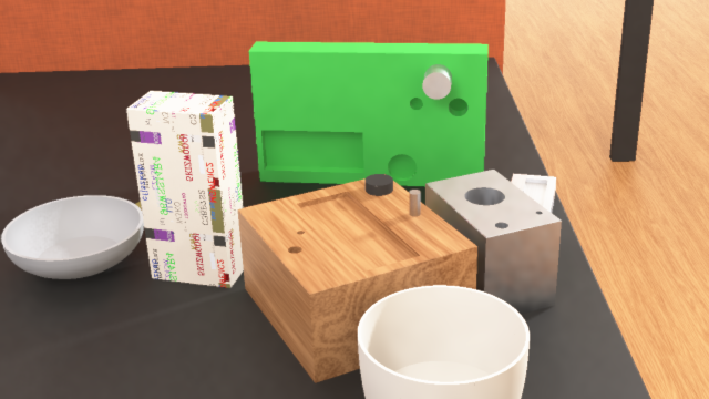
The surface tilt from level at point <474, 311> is 88°.
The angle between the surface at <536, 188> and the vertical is 89°.
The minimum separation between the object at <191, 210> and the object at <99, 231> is 16 millimeters.
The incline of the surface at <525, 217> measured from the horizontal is 0°.
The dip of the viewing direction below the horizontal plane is 27°.
